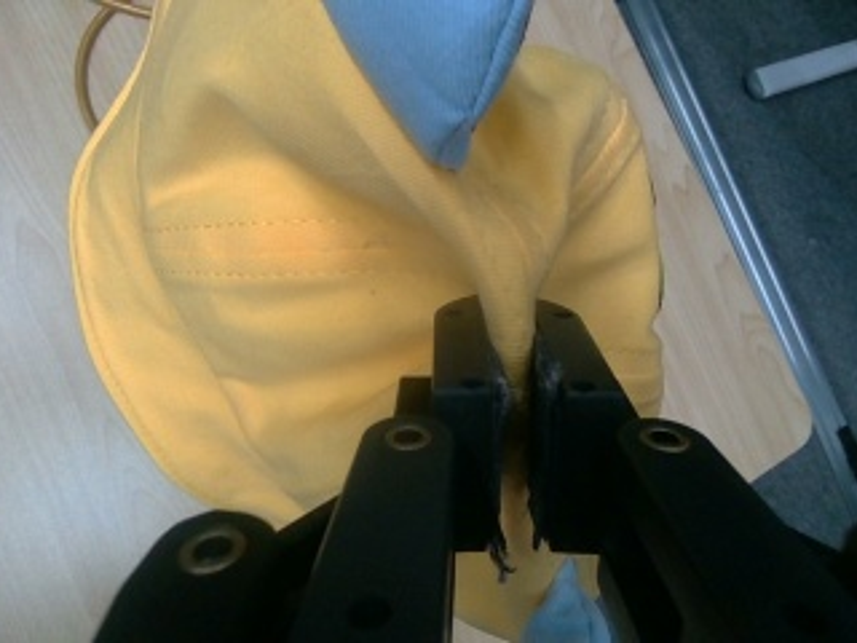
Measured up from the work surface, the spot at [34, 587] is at 0.0cm.
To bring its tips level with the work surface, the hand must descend 27.8cm.
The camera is 38.3cm above the work surface.
